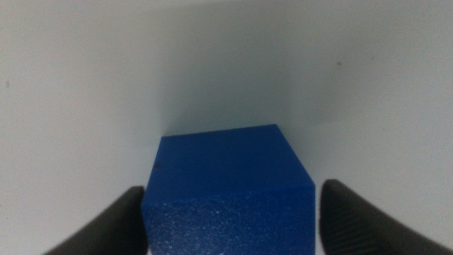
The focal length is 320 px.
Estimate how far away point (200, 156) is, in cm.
11.9
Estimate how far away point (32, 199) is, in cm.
14.2
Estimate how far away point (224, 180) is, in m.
0.101
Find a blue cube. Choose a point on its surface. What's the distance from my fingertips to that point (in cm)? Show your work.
Where the fingertips would meet: at (237, 211), depth: about 11.9 cm
Blue cube: at (228, 202), depth: about 9.5 cm
Ahead = object depth - fingertip depth = 9.5 - 11.9 = -2.4 cm
Right of the fingertips: about -0.3 cm
Down from the fingertips: about -0.9 cm
Total distance = sqrt(ahead^2 + right^2 + down^2) = sqrt((-2.4)^2 + (-0.3)^2 + (-0.9)^2) = 2.6 cm
